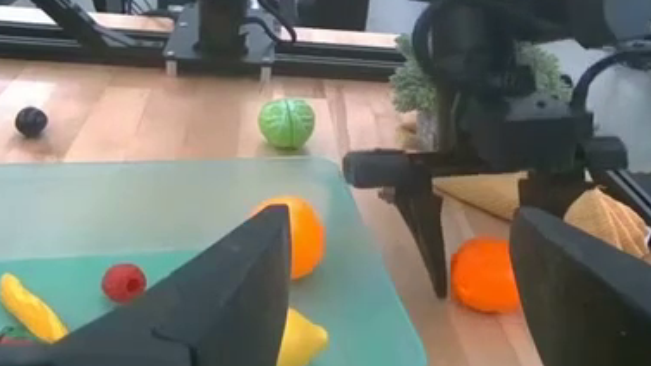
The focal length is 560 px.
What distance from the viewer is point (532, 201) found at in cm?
37.4

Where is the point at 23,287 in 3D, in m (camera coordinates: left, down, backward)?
(0.178, 0.061, -0.336)

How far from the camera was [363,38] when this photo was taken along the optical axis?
2.525ft

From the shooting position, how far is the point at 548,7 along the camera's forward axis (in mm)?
299

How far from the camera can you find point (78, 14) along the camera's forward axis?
2.004ft

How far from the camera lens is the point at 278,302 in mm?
105

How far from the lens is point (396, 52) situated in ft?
2.37

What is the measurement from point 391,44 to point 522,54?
422 millimetres

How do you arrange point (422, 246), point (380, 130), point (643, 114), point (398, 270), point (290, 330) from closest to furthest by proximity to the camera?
point (290, 330) → point (422, 246) → point (398, 270) → point (380, 130) → point (643, 114)

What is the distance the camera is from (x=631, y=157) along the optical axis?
2.45 m

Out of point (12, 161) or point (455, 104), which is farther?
point (12, 161)

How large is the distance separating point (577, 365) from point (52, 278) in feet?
1.13

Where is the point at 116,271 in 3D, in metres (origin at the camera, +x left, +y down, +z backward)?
(0.125, 0.053, -0.342)

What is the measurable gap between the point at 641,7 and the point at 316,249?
9.13 inches

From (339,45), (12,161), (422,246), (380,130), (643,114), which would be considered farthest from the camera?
(643,114)

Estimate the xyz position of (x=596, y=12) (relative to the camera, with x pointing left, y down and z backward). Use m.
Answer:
(-0.141, -0.088, -0.280)

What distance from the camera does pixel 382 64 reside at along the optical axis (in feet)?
2.25

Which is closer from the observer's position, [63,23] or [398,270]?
[398,270]

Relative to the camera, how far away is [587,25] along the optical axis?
28.6cm

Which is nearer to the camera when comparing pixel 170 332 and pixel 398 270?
pixel 170 332

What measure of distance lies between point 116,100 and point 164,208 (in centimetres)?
24.1

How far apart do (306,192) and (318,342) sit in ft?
0.38

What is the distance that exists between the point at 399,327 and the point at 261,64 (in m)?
0.43
